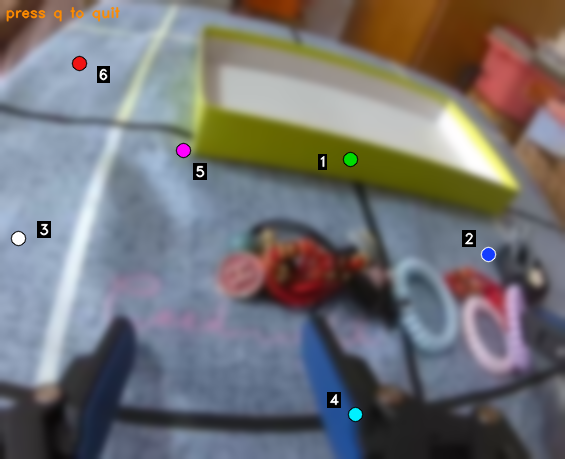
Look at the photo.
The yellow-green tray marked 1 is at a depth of 8.5 inches.
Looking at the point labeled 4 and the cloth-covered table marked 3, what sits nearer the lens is the point labeled 4.
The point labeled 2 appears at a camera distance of 9.7 inches.
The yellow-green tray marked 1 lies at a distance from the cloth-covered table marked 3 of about 7.4 inches.
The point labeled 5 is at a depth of 7.8 inches.
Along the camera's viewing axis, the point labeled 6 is 9.0 inches out.
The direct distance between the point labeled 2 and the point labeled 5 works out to 9.1 inches.
